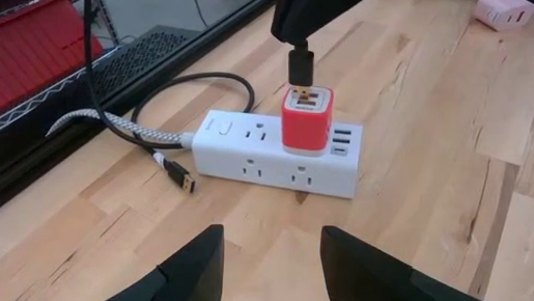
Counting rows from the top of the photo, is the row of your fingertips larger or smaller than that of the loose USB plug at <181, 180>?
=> Larger
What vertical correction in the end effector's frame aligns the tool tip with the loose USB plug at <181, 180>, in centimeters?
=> down by 3.9
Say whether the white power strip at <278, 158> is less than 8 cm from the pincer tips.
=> No
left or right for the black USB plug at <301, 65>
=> right
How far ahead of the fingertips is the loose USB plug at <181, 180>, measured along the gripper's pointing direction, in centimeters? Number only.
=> 17.4
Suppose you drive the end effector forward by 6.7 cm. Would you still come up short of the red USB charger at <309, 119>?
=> Yes
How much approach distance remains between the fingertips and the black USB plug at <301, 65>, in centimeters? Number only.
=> 11.5
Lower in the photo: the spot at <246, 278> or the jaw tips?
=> The spot at <246, 278>
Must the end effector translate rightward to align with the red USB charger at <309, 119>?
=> Yes
